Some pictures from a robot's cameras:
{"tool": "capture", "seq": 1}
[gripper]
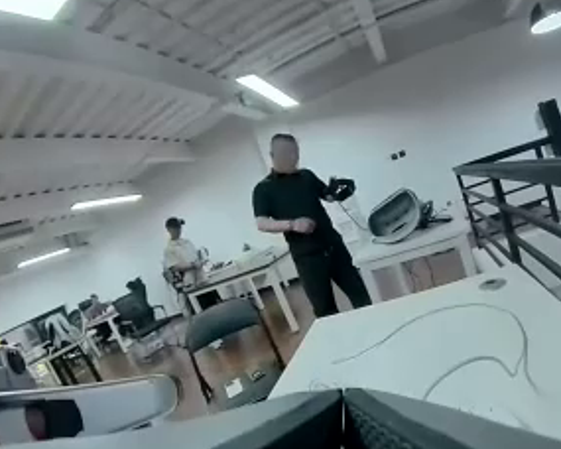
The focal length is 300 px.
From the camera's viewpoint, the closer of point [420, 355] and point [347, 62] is point [420, 355].
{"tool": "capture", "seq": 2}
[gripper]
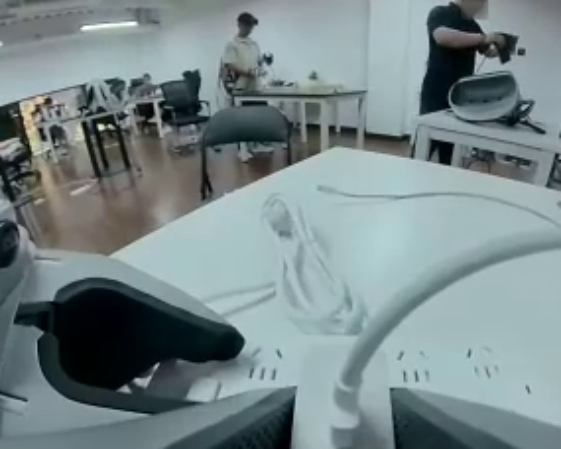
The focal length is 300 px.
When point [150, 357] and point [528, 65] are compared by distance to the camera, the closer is point [150, 357].
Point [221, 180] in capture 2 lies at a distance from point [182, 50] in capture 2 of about 3.86 m.
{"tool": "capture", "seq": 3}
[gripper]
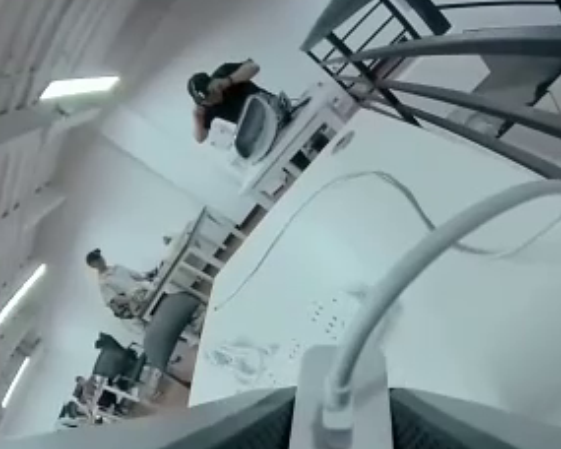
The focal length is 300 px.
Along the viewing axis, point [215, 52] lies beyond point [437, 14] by 1.29 m.
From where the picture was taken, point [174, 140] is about 3.77 m away.
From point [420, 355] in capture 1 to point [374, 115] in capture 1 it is 3.64 m.
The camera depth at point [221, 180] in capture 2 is 3.10 m.
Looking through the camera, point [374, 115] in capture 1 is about 3.57 m away.
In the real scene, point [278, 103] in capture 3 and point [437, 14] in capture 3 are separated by 1.82 m, point to point.
